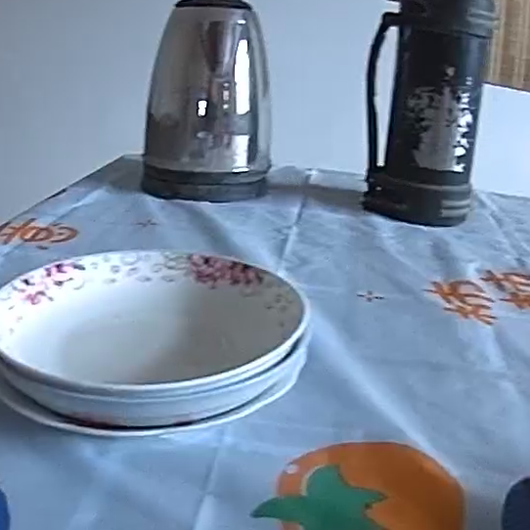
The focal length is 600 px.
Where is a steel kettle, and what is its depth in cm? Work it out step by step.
Position in the image: (207, 117)
Edge pixels: (149, 91), (269, 99)
Span in the image = sqrt((269 - 149)**2 + (99 - 91)**2) = 120 px
Physical span ~ 14.4 cm
Distance from the camera = focal length * physical span / span in the image = 600 * 14.4 / 120 = 72.0 cm
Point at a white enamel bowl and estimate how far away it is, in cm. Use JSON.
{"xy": [110, 325], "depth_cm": 36.7}
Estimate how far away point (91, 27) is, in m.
1.897
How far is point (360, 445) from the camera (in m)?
0.301
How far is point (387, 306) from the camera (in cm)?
45.7
